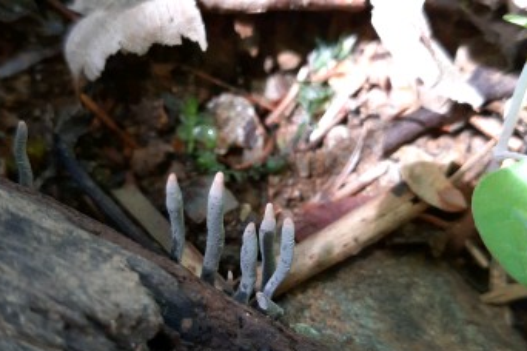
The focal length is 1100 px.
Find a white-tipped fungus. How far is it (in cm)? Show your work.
Position in the image: (214, 230)
Endpoints: (210, 284), (219, 173)
Size in the image = √((219 − 210)² + (284 − 173)²) = 111 px
Physical size ≈ 2.7 cm
Depth = focal length × physical size / size in the image = 1100 × 2.7 / 111 = 26.8 cm
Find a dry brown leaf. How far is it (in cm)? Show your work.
Position in the image: (433, 185)
Endpoints: (402, 165), (466, 208)
Size in the image = √((466 − 402)² + (208 − 165)²) = 77 px
Physical size ≈ 2.3 cm
Depth = focal length × physical size / size in the image = 1100 × 2.3 / 77 = 32.9 cm
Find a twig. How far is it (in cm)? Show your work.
Position in the image: (364, 227)
Endpoints: (278, 290), (493, 145)
Size in the image = √((493 − 278)² + (290 − 145)²) = 259 px
Physical size ≈ 7.7 cm
Depth = focal length × physical size / size in the image = 1100 × 7.7 / 259 = 32.7 cm
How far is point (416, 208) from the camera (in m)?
0.332
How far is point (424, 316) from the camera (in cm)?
32.2
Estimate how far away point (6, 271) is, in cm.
23.8
